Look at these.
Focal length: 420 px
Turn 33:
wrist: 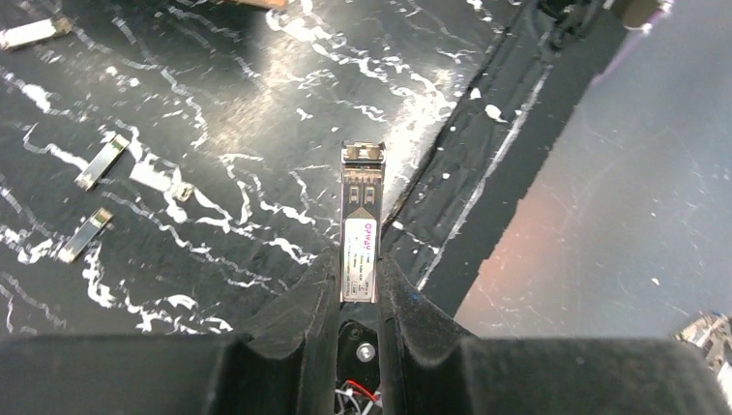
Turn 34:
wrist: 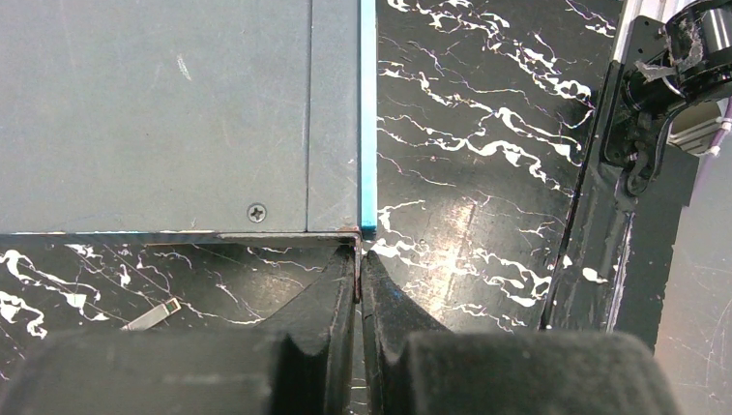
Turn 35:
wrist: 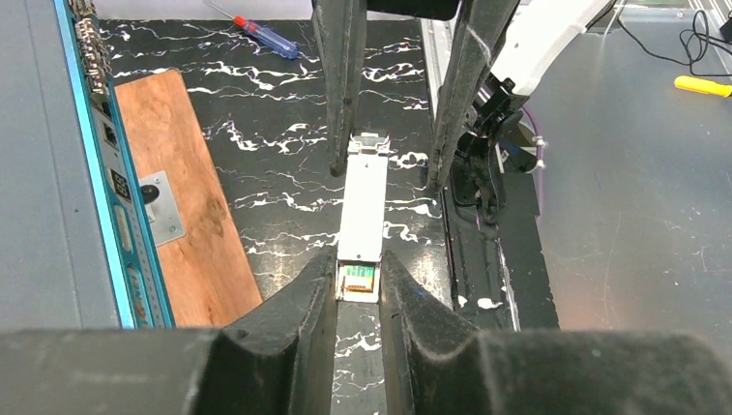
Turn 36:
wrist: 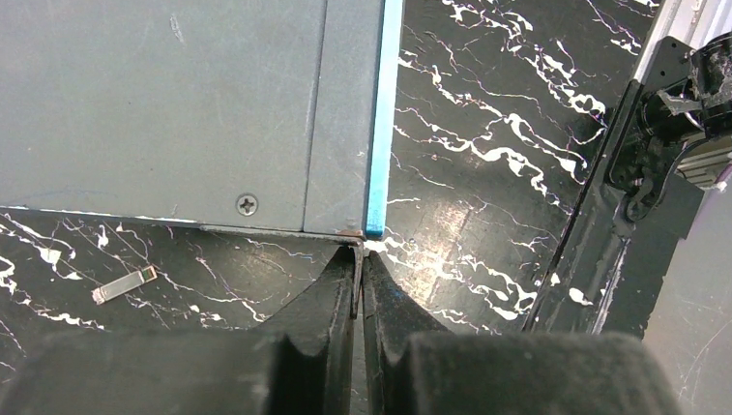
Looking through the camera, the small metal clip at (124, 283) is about 39.0 cm away.
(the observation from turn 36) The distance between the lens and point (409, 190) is 43.8 cm.
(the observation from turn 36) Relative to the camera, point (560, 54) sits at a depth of 47.8 cm.
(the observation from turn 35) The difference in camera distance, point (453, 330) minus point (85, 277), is -10.4 cm.
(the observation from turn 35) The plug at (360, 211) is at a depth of 13.4 cm.
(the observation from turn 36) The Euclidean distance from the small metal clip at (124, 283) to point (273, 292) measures 13.9 cm.
